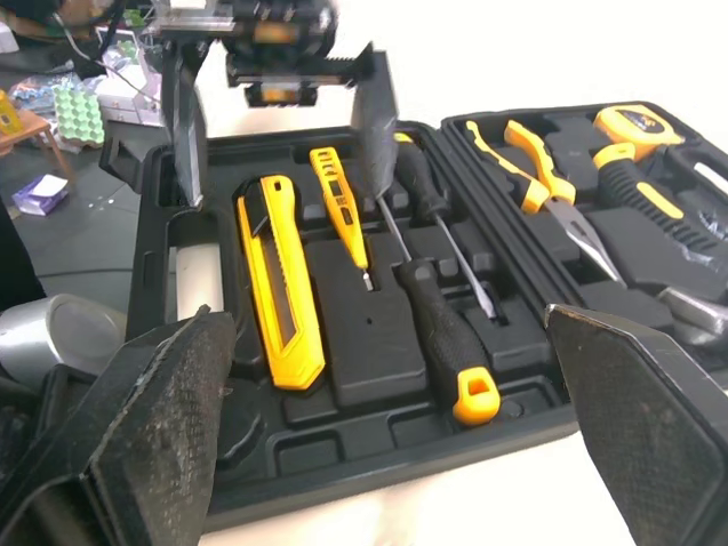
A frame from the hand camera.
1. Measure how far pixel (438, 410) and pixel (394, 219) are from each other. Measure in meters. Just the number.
0.122
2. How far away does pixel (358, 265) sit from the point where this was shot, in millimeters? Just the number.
233
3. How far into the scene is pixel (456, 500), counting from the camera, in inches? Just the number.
6.9
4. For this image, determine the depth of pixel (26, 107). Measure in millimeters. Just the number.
1548
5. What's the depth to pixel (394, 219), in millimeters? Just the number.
268
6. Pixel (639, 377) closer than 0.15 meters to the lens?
yes
